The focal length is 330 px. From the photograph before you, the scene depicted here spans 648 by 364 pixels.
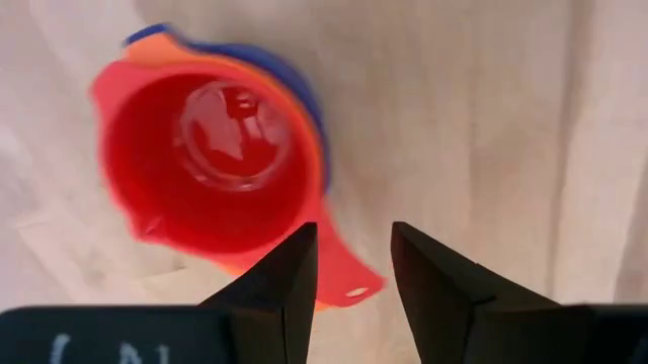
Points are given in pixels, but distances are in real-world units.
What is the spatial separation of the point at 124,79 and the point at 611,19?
0.641ft

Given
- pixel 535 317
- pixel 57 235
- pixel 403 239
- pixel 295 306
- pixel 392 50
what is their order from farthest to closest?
pixel 57 235 → pixel 392 50 → pixel 403 239 → pixel 295 306 → pixel 535 317

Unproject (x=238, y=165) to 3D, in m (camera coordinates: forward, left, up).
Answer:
(0.167, 0.045, 0.010)

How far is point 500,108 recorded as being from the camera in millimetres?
161

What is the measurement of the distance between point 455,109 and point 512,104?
0.028 metres

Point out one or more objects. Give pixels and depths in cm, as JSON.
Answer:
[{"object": "red cup", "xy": [208, 163], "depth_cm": 16.3}]

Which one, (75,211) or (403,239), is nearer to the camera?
(403,239)

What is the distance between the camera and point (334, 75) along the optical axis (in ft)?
0.509

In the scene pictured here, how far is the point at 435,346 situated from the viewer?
0.075 meters

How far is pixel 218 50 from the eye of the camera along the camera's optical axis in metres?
0.103

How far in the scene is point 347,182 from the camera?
0.182 metres

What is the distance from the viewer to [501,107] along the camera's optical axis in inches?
6.33

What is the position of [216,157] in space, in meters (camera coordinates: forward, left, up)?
(0.164, 0.055, 0.014)

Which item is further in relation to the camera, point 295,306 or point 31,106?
point 31,106

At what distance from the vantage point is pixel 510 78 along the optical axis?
6.08 inches

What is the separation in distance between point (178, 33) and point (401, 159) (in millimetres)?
123

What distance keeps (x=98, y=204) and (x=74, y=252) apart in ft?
0.149

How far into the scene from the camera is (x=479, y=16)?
5.61 inches
